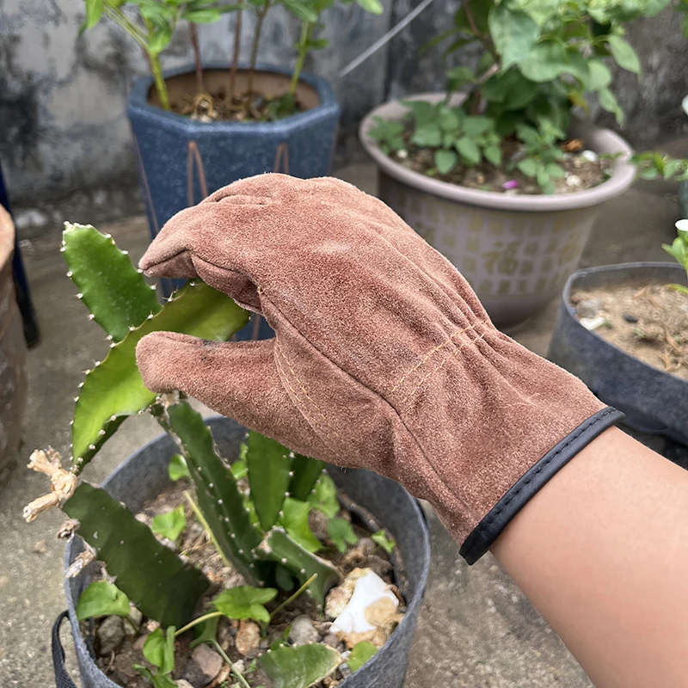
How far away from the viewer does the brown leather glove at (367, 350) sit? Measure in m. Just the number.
0.456
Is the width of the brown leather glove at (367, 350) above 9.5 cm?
yes
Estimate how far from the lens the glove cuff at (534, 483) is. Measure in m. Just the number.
0.450
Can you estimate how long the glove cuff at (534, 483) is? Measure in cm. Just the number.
10.2
